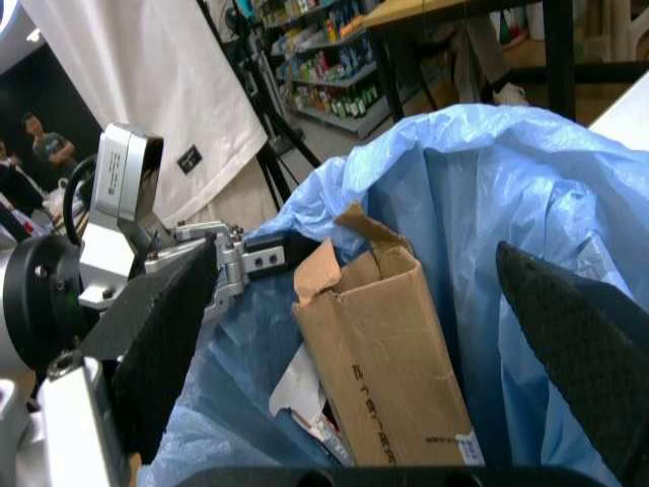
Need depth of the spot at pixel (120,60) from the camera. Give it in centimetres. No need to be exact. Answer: 69 cm.
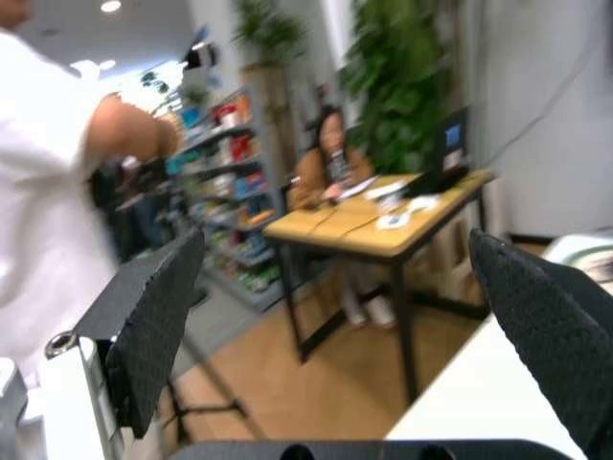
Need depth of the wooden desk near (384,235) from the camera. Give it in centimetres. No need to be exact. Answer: 126 cm.
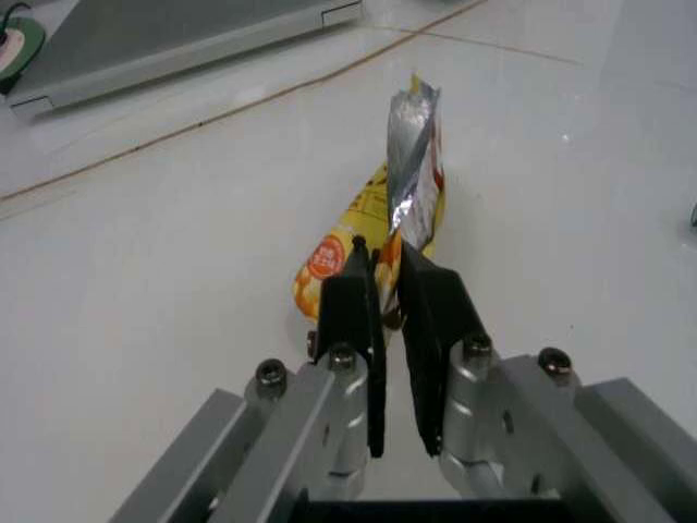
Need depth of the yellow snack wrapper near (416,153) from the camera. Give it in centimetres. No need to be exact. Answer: 13 cm.
